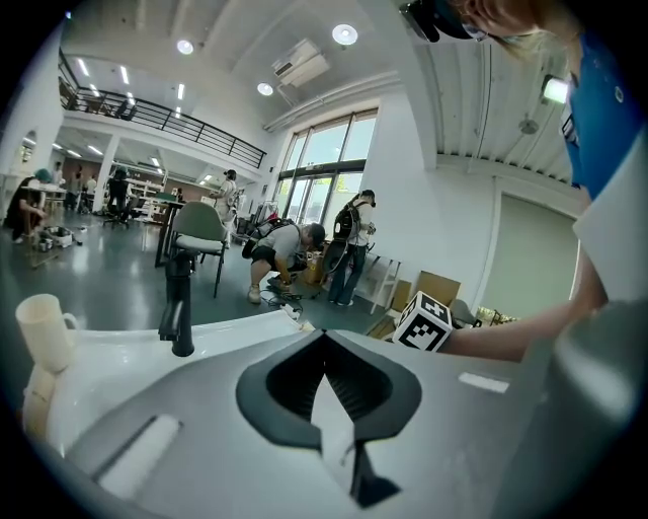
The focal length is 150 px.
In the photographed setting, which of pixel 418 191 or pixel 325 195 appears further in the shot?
pixel 325 195

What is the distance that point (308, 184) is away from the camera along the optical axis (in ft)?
13.727

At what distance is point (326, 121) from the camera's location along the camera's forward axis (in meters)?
3.953

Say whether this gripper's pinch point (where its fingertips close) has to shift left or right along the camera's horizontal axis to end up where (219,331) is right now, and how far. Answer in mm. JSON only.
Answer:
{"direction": "left", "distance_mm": 246}

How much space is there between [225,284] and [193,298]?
46.5cm

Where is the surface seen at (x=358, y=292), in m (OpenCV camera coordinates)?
(0.607, 0.629, 2.500)

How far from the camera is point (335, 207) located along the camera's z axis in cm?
359.4

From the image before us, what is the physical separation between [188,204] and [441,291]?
2.976 metres

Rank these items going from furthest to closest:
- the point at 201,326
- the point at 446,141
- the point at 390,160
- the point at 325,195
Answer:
the point at 325,195
the point at 390,160
the point at 446,141
the point at 201,326

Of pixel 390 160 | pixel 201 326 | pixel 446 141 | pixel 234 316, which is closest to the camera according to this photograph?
pixel 201 326

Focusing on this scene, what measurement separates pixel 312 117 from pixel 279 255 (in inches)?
201.12

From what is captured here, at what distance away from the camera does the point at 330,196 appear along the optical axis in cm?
368.8

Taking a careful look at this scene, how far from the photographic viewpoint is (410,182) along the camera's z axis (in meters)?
2.261

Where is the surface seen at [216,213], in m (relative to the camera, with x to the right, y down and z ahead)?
(-0.826, -0.324, 1.023)

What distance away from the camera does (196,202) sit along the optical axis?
0.901 meters

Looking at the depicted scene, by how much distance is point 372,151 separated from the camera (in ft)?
8.906

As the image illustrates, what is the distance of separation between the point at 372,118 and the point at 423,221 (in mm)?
3193

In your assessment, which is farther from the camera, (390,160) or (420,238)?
(390,160)

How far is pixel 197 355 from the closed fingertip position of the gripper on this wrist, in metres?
0.302

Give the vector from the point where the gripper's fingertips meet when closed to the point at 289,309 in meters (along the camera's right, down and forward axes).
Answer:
(-0.329, 0.465, 1.279)

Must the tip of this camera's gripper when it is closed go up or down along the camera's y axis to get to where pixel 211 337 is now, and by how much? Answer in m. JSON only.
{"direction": "down", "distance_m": 0.126}

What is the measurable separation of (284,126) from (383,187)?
519.3 centimetres

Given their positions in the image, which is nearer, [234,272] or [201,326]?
[201,326]

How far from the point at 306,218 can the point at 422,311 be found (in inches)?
165.06

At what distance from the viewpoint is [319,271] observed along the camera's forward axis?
8.160 feet

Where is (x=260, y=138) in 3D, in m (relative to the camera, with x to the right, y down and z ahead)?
(-2.541, -4.787, 5.107)

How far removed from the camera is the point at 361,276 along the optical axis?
2.489 meters
